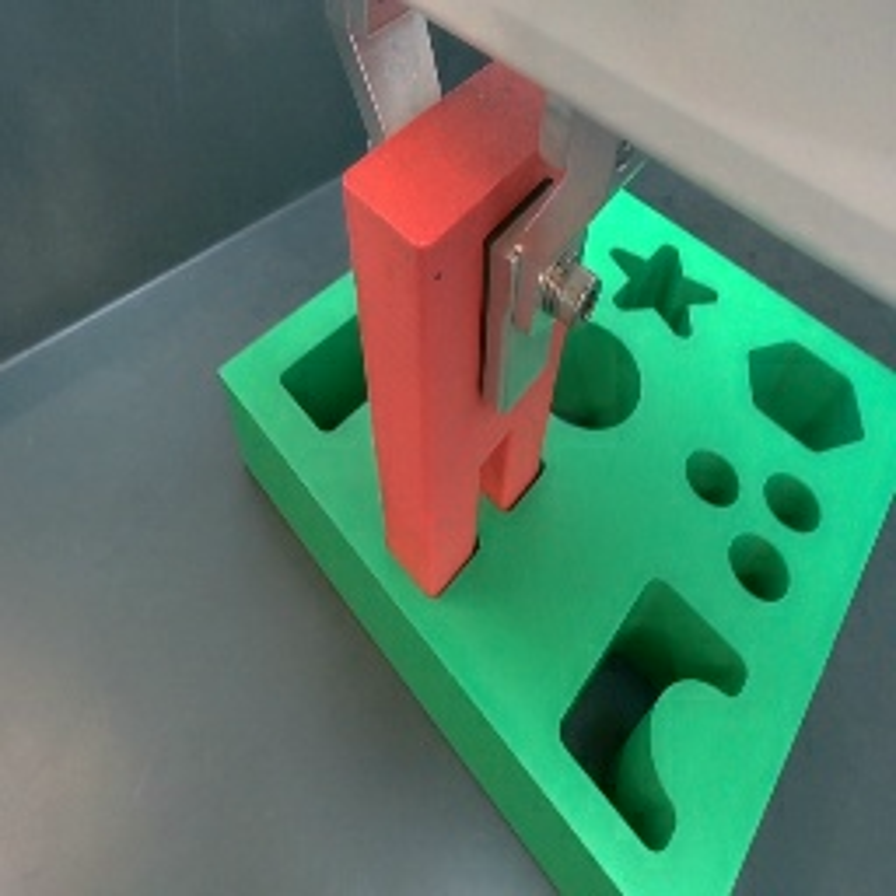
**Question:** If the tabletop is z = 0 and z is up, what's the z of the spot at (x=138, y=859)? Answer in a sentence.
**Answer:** It's 0.0 inches up.

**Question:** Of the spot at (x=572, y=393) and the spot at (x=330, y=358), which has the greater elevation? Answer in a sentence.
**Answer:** It's the spot at (x=330, y=358).

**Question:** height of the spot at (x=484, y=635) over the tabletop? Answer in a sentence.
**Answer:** Its height is 1.9 inches.

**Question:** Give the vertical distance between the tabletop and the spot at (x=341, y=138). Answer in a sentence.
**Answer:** It's 0.7 inches up.

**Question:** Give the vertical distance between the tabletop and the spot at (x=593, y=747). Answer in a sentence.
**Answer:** It's 0.0 inches up.

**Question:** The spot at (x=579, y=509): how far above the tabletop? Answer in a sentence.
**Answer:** It's 1.9 inches up.

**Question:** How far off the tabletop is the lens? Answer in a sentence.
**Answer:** The camera is at 8.6 inches.

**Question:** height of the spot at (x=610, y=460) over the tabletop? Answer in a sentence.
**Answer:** Its height is 1.9 inches.

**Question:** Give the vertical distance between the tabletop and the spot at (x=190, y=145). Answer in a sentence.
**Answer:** It's 1.8 inches up.

